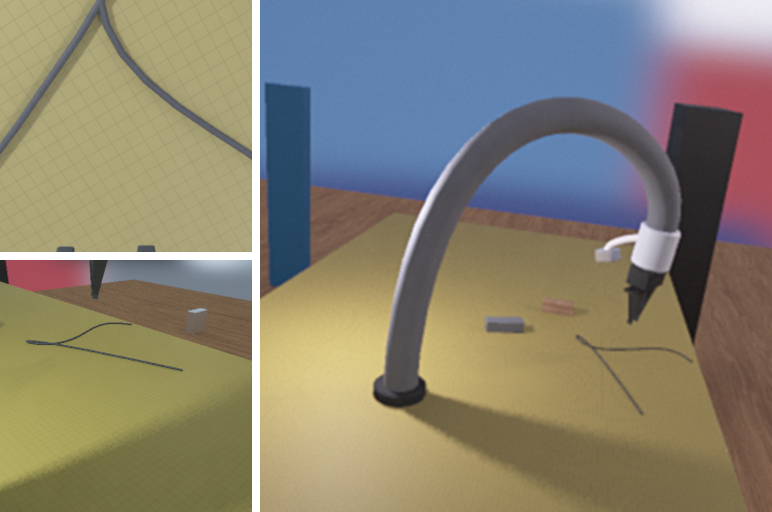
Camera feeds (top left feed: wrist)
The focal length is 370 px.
Operator: whether point column 122, row 234 is farther from the viewer than point column 6, row 56
True or false?
Robot: true
Operator: Hey, which is nearer the camera, point column 199, row 24 or point column 30, row 224?
Robot: The nearer to the camera, of point column 199, row 24 and point column 30, row 224, is point column 199, row 24.
Operator: Looking at this photo, what's the depth of point column 73, row 220? Report lengths in inches. No need to be exact.
Robot: From the lens, point column 73, row 220 is about 9 inches away.
Operator: Quick one: depth of point column 32, row 99? Report lengths in inches. No need to be exact.
Robot: The picture puts point column 32, row 99 at a depth of 8 inches.
